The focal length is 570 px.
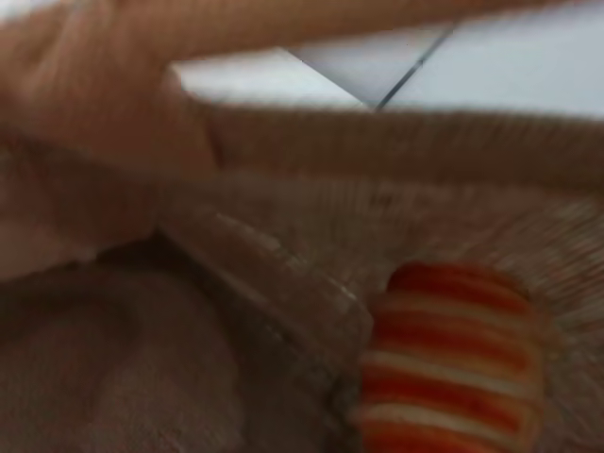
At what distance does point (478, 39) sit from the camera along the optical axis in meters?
0.680

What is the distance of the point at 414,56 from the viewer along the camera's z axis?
2.472 feet

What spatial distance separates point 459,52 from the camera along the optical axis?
2.303 ft

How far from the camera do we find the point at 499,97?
61.6 centimetres

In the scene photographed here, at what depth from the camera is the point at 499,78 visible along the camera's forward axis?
0.625 meters

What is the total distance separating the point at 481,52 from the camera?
668mm

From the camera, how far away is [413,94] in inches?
29.13

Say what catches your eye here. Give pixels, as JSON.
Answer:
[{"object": "bread", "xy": [454, 363]}]
